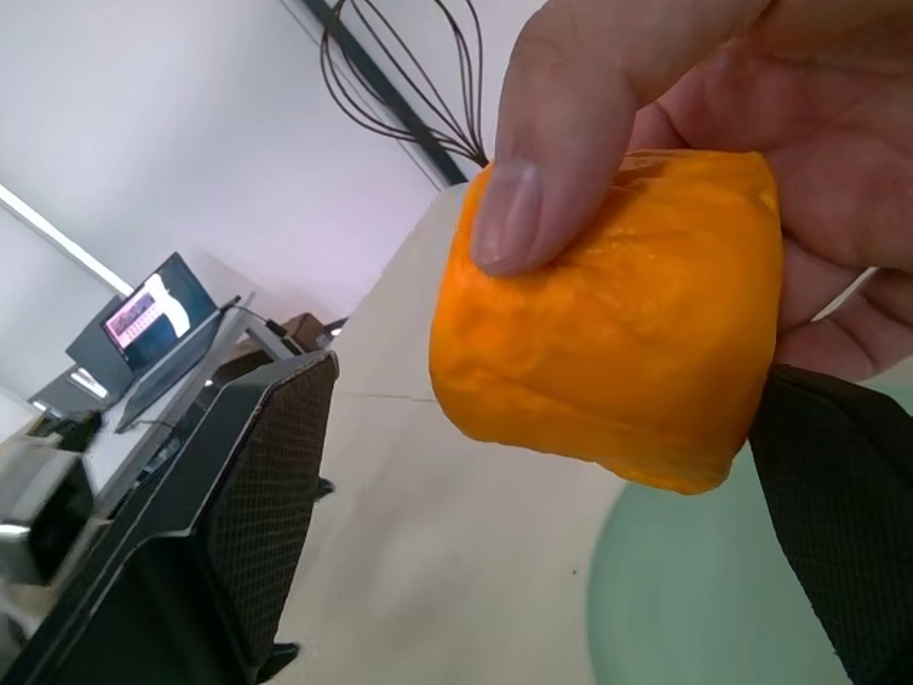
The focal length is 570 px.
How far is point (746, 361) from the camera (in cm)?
8.2
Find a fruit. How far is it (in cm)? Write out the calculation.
Pixel: (615, 323)
Edge pixels: (450, 256), (775, 337)
Span in the image = √((775 − 450)² + (337 − 256)²) = 335 px
Real span ≈ 5.2 cm
Depth = focal length × real span ÷ span in the image = 570 × 5.2 ÷ 335 = 8.8 cm
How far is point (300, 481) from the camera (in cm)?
8.4
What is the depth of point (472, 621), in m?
0.314
